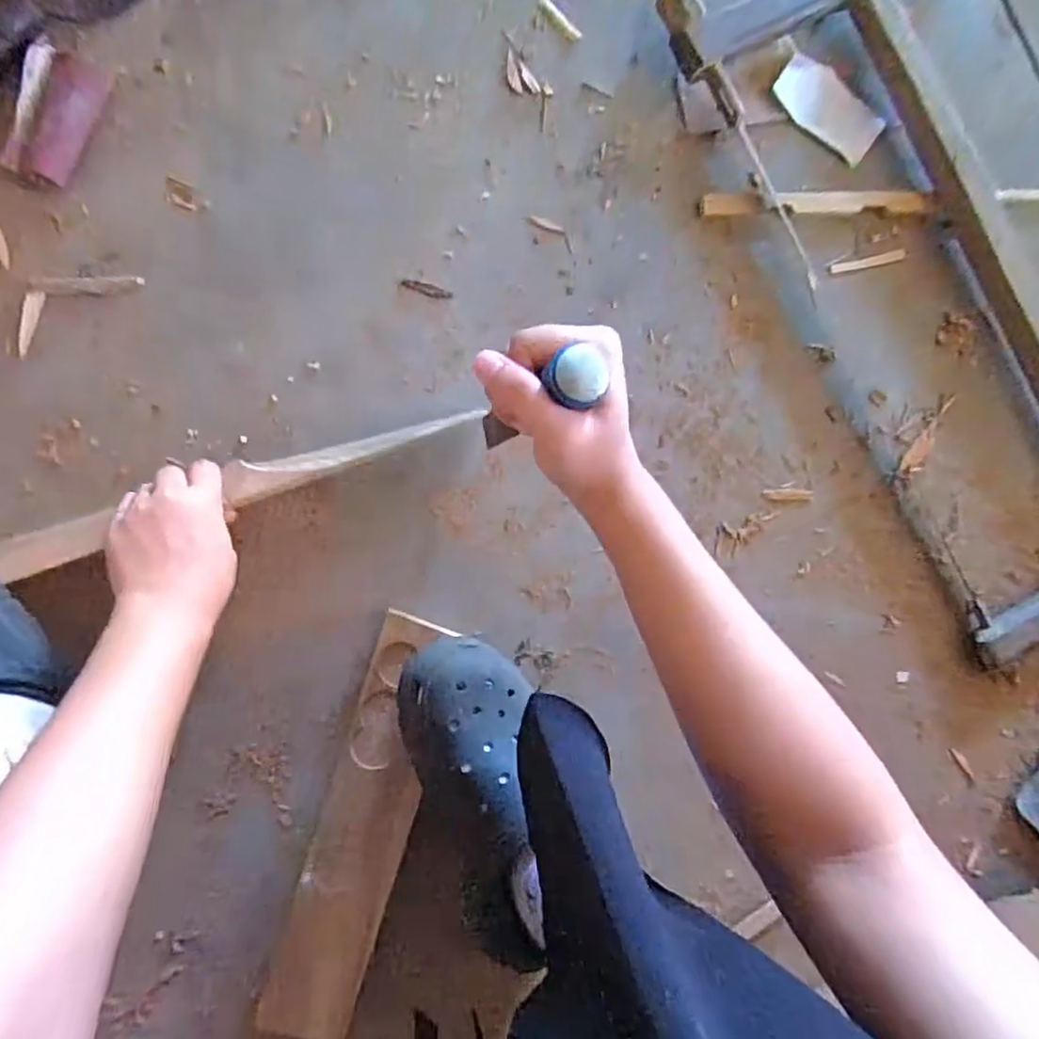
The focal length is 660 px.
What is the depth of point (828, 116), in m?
0.568
